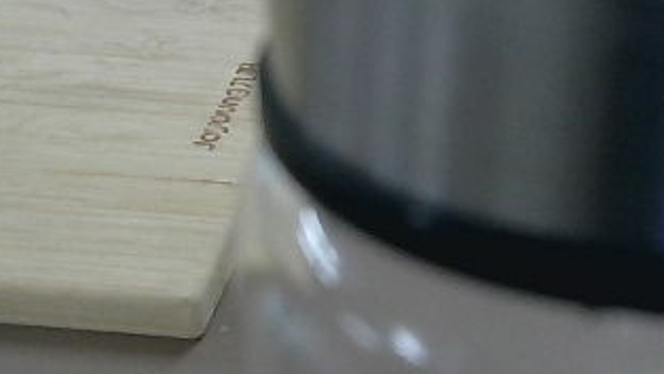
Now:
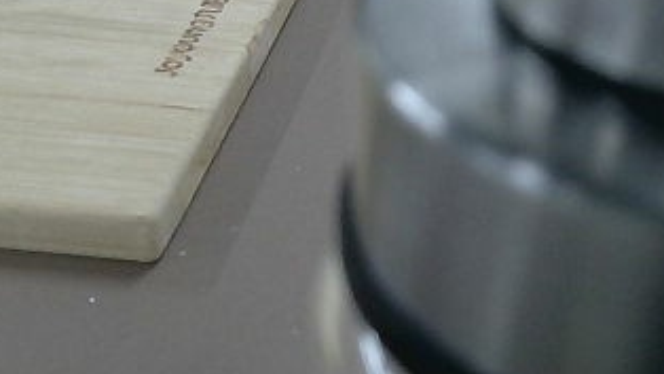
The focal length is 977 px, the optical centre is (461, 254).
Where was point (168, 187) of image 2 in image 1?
[210, 266]
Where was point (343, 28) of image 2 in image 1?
hidden
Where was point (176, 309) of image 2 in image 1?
out of view
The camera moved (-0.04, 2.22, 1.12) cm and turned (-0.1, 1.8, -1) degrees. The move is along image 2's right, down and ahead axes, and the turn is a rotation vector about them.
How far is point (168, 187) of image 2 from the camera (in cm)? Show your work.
In image 1: (210, 266)
Lens distortion: small
Without the rotation = (210, 266) rotated by (0.1, -1.8, 1) degrees = (177, 260)
Parallax in y = 260 − 187 = 73 px
Pixels from centre = 260 − 254 = 6 px
Depth = (focal length × move down − pixels from centre × move ahead) / parallax = (977 × 2.22 − 6 × 1.12) / 73 = (2168.94 − 6.72) / 73 = 2162.22 / 73 = 29.6 cm
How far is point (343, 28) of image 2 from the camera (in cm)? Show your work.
In image 1: hidden, so can't triangulate
Depth by eye ≈ 42.4 cm
